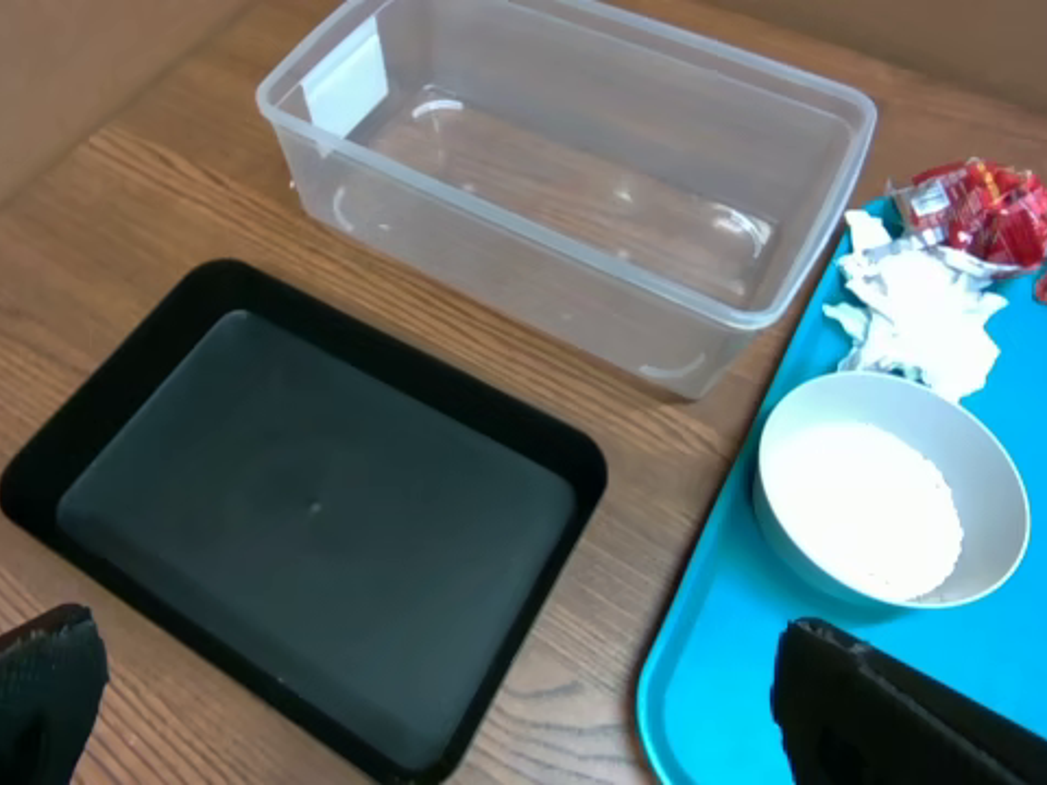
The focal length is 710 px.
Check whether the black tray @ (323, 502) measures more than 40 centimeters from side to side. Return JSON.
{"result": false}
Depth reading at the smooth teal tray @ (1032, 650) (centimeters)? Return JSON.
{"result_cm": 33.8}
